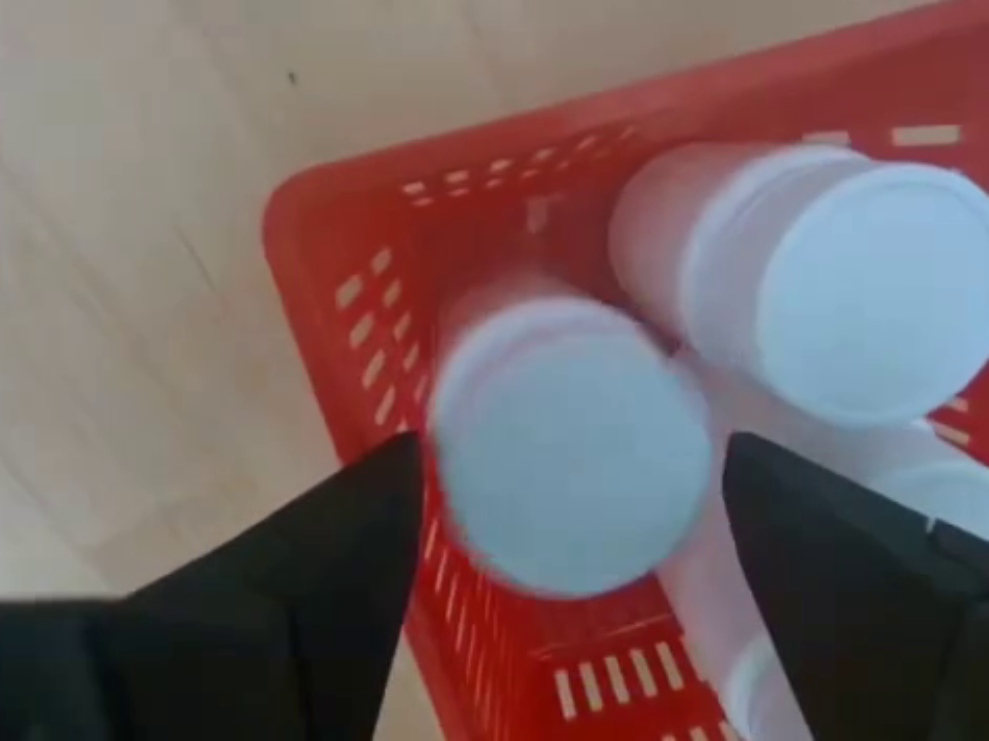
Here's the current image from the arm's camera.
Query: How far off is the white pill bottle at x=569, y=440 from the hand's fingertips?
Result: 17 millimetres.
